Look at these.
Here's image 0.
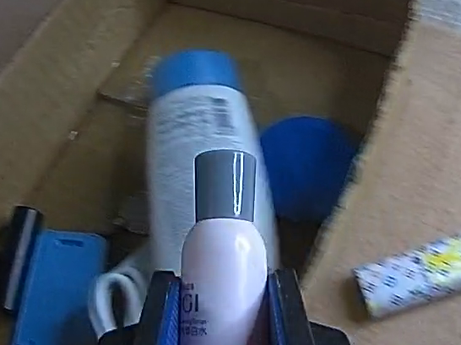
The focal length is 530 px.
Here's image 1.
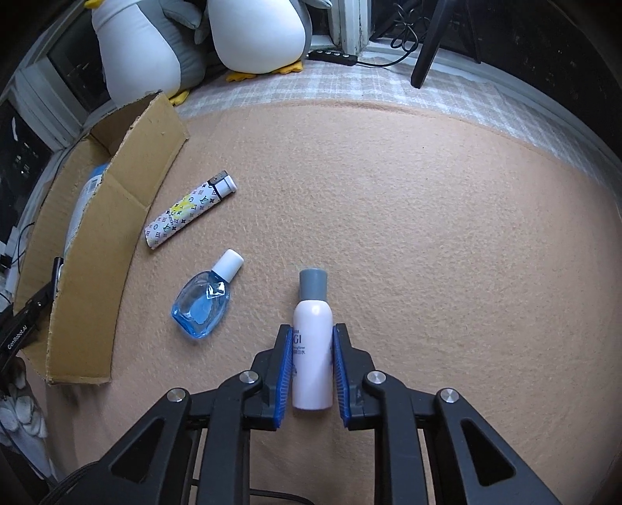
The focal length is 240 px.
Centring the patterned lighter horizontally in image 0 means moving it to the left.
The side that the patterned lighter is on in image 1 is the left.
